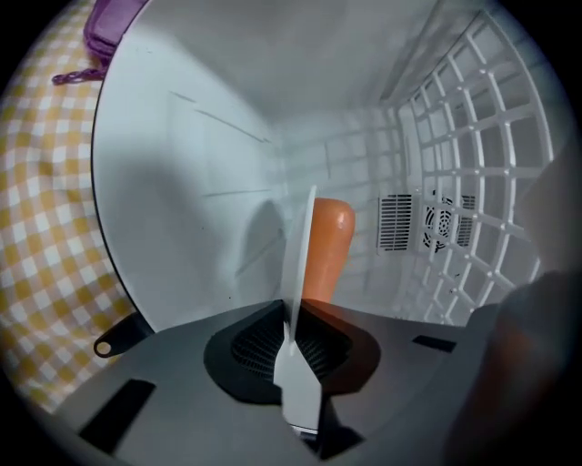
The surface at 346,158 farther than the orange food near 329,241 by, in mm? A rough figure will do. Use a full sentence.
In this image, the surface at 346,158 is behind the orange food near 329,241 by roughly 48 millimeters.
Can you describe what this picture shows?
A gripper reaches into a white plastic basket toward a smooth orange object, with a yellow and white checkered cloth off to the left.
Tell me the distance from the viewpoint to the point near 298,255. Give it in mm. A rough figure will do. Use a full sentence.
The z-distance from the camera to the point near 298,255 is 92 millimeters.
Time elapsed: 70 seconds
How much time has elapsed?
70 seconds
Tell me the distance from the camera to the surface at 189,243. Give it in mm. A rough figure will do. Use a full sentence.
Seen from the camera, the surface at 189,243 lies at a depth of 72 millimeters.
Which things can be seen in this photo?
A white basket with slatted sides, a rounded orange object, a checkered cloth, a purple item and part of a gripper.
